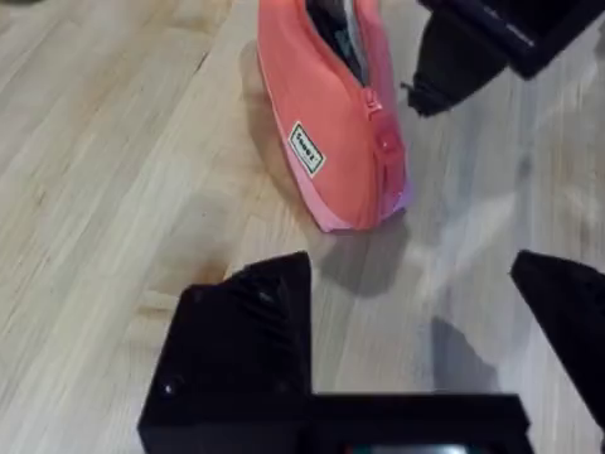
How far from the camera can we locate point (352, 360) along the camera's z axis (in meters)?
0.30

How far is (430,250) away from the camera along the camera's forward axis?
33.8cm

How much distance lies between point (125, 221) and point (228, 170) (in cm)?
8.4

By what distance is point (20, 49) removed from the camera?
400mm

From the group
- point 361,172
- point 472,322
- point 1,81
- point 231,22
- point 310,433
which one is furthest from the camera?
point 231,22

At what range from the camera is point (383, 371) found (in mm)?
295

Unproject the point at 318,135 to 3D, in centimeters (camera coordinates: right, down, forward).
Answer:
(1.1, -6.1, 30.7)

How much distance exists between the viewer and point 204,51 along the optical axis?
16.31 inches

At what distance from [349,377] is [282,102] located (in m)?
0.20

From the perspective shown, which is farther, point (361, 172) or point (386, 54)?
point (386, 54)

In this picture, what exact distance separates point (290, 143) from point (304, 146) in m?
0.02

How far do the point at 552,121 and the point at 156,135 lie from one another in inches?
13.42

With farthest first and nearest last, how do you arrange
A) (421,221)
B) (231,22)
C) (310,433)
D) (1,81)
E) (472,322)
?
1. (231,22)
2. (1,81)
3. (421,221)
4. (472,322)
5. (310,433)

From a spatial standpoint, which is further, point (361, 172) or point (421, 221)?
point (421, 221)

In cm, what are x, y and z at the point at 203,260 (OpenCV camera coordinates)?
(-6.9, 2.3, 32.2)

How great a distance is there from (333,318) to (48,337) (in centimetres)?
18.2

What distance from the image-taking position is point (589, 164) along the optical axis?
1.268 ft

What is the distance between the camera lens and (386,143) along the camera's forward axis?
27.1 centimetres

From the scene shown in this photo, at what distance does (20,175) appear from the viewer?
343 mm

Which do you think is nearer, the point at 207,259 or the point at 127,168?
the point at 207,259

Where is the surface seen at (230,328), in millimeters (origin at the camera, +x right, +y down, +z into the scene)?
(-25, 35, 159)

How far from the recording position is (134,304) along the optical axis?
0.30 meters

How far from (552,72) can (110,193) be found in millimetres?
410
